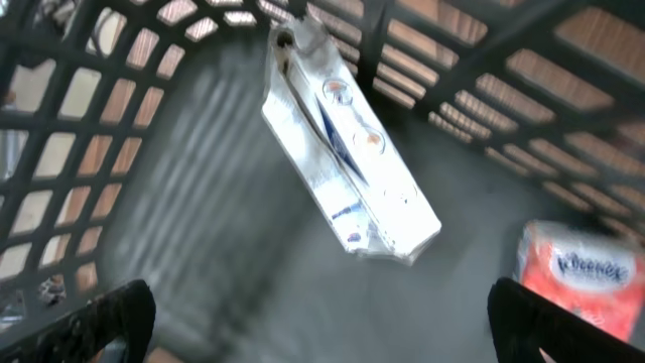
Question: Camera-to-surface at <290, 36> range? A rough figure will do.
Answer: 0.14 m

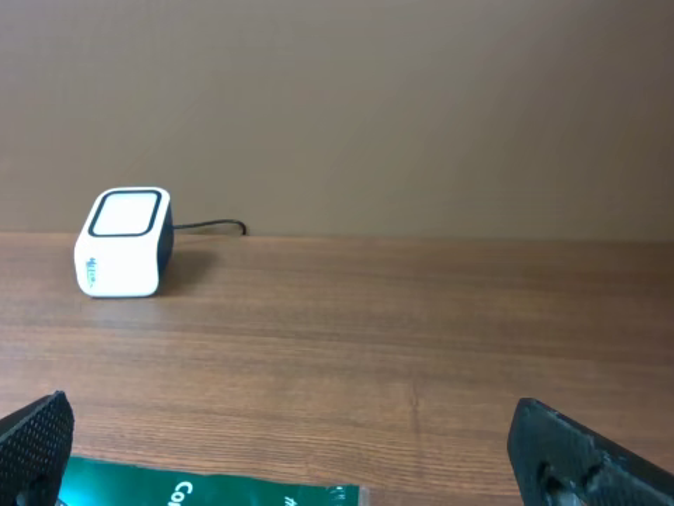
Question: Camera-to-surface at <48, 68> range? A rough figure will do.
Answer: 0.53 m

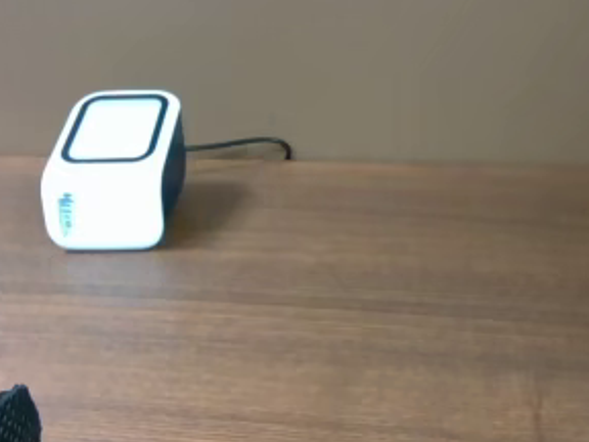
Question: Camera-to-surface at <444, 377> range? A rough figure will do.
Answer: 0.37 m

